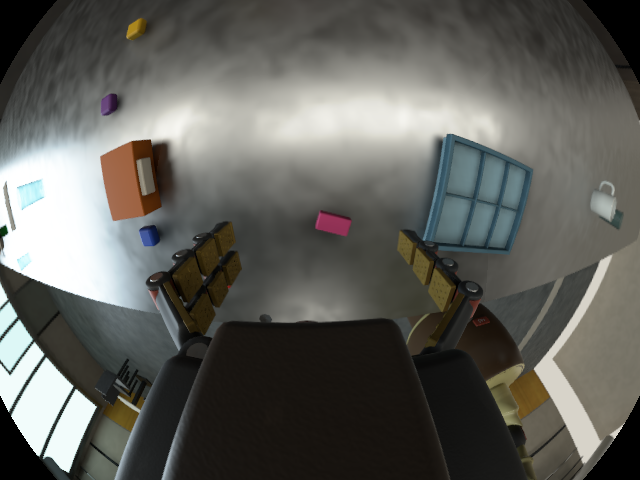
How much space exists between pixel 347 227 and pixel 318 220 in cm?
4.0

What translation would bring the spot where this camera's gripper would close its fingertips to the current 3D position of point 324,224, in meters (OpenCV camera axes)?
(0.008, -0.023, 0.113)

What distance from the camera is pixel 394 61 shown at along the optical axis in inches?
7.90

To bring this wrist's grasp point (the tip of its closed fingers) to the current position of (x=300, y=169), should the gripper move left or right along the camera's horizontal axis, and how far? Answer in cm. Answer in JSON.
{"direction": "left", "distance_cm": 2.3}

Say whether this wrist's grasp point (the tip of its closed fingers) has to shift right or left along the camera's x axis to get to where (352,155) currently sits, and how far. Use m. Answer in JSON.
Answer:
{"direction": "right", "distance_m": 0.044}

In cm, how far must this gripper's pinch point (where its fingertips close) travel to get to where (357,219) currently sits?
14.0

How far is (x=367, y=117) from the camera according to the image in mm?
236

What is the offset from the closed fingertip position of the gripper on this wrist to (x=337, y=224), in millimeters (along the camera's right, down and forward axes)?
(25, -23, 113)

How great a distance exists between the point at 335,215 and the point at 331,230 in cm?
2.1

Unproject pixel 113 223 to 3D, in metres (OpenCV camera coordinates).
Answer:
(-0.411, -0.033, 0.285)

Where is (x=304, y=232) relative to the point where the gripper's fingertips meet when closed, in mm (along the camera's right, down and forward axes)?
(-20, -13, 132)

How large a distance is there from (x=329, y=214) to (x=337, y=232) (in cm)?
2.7

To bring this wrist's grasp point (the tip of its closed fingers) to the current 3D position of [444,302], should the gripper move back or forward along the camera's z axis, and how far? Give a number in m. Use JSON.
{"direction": "back", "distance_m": 0.070}

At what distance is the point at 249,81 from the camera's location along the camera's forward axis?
0.212 m

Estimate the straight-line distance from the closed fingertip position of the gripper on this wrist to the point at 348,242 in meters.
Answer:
0.146

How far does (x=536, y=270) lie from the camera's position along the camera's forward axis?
0.351 m

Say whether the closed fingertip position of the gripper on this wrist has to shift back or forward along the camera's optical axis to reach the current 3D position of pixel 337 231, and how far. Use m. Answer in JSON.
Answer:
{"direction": "forward", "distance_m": 0.117}

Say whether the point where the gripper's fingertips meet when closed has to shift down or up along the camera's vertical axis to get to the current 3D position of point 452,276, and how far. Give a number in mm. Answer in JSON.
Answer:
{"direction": "down", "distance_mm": 18}

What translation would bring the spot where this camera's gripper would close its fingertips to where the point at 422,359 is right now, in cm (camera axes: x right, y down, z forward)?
(2.8, 2.8, -12.4)

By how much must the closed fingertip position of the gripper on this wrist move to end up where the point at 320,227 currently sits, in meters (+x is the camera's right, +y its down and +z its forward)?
(0.003, -0.019, 0.114)
